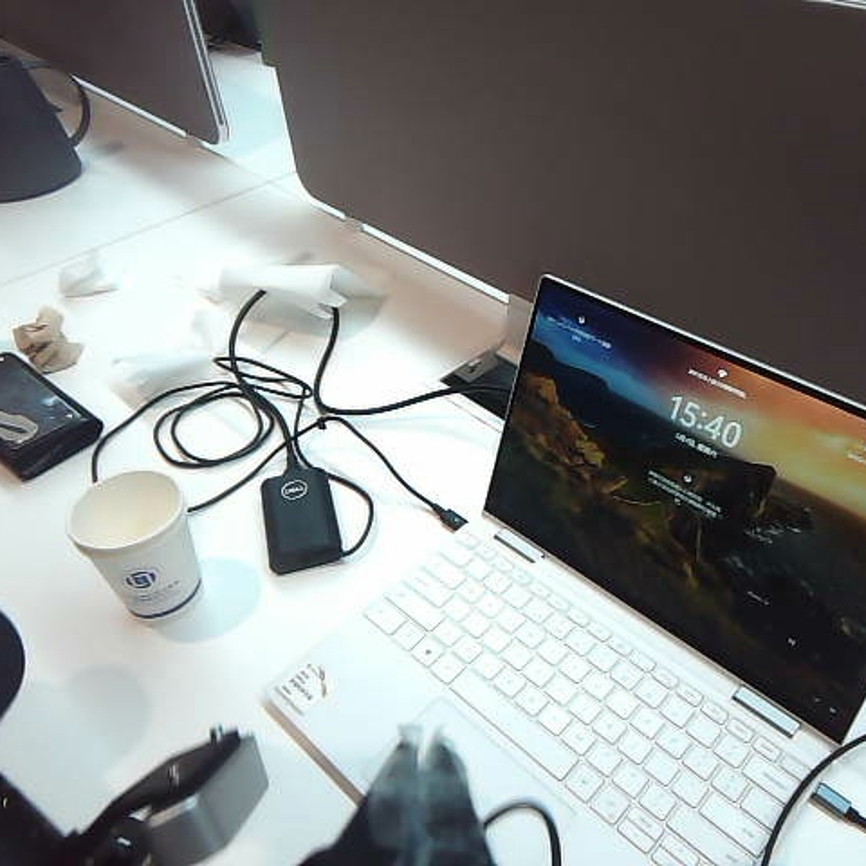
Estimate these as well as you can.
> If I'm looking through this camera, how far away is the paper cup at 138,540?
About 526 millimetres.
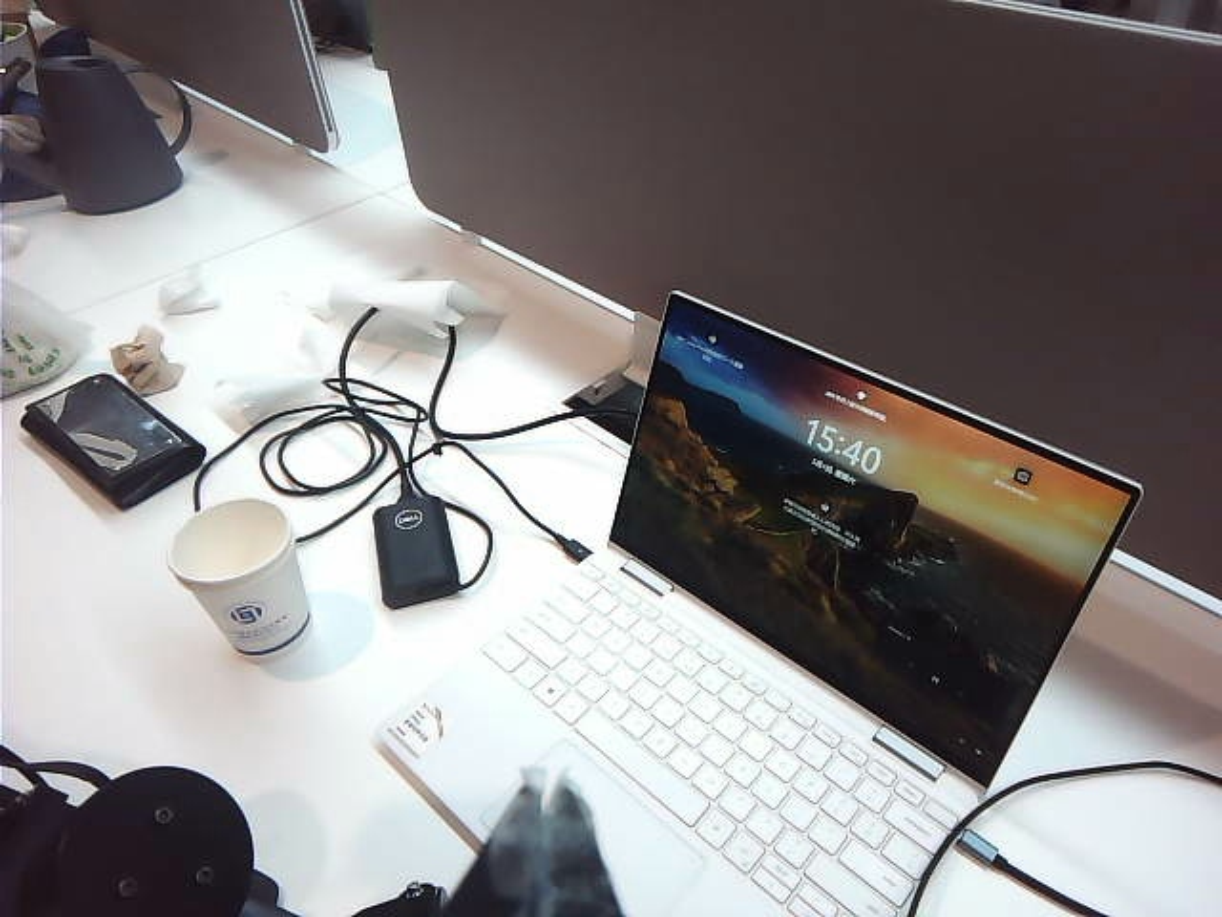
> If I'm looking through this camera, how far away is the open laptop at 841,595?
About 530 millimetres.
